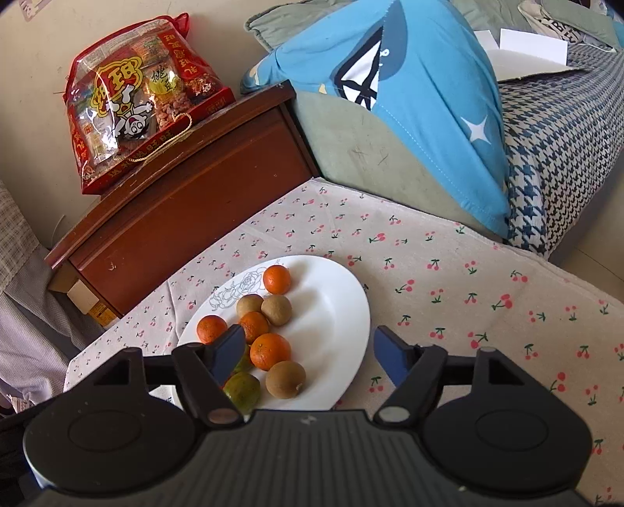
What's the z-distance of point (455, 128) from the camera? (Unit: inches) Maybe 7.1 in.
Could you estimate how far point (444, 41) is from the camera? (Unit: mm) It's about 140 mm away.
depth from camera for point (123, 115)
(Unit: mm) Around 439 mm.
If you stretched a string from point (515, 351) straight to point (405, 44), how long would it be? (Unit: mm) Straight line: 226 mm.
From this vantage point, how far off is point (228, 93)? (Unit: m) Roughly 0.507 m from the viewpoint.
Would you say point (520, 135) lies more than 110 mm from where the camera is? Yes.
